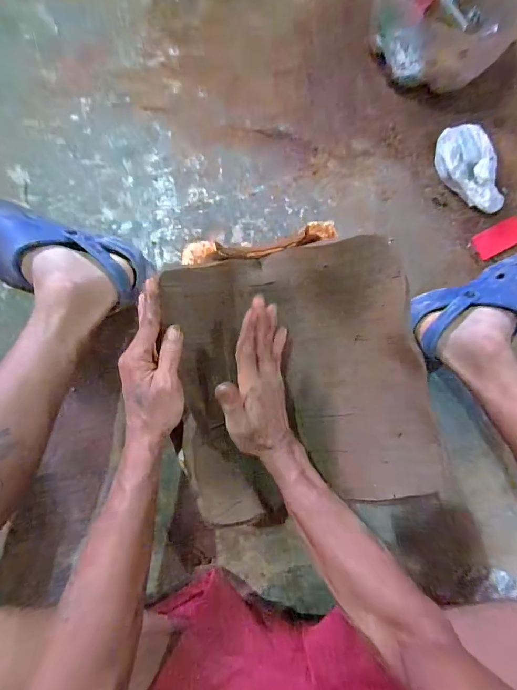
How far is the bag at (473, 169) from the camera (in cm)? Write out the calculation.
Edges: (469, 123), (469, 207)
Physical size: about 14.6 cm
Size in the image = 207 - 123 = 84 px
Focal length: about 360 px
Distance = focal length * physical size / size in the image = 360 * 14.6 / 84 = 62.6 cm
